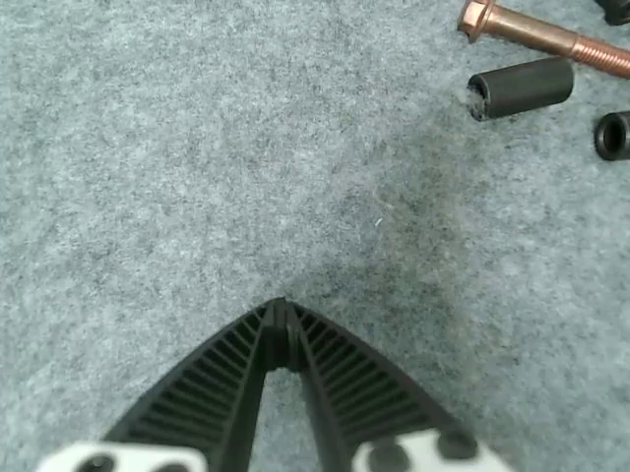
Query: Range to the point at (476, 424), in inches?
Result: Roughly 5.8 inches.
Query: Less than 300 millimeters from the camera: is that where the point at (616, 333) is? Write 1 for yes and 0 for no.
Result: 1
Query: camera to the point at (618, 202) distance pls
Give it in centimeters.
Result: About 16.8 centimeters.
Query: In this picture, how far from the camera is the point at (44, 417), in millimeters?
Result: Roughly 149 millimeters from the viewpoint.
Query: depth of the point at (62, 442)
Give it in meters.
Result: It's roughly 0.147 meters from the lens.
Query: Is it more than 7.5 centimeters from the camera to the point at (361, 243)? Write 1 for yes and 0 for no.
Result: 1
